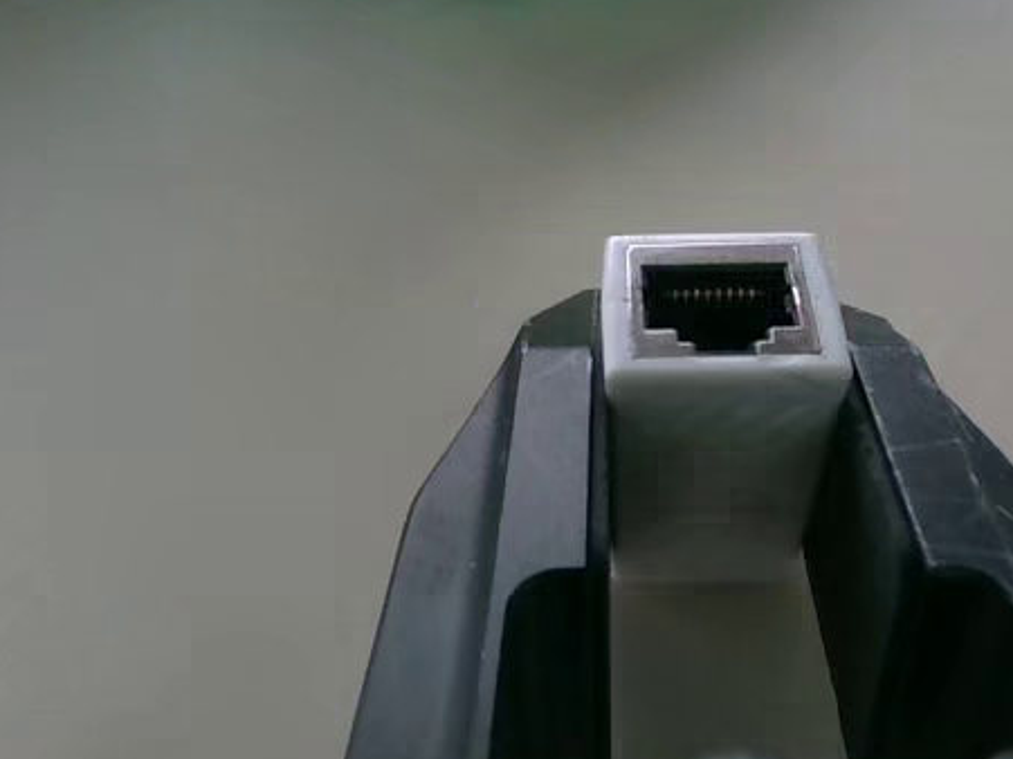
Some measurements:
Find the true width of the white coupler seen at 717,331.
A. 1.5 in
B. 0.7 in
C. 3.0 in
B. 0.7 in
Need to know how long the white coupler seen at 717,331 is before moving on.
A. 2.9 in
B. 13.4 in
C. 1.4 in
D. 6.3 in
C. 1.4 in
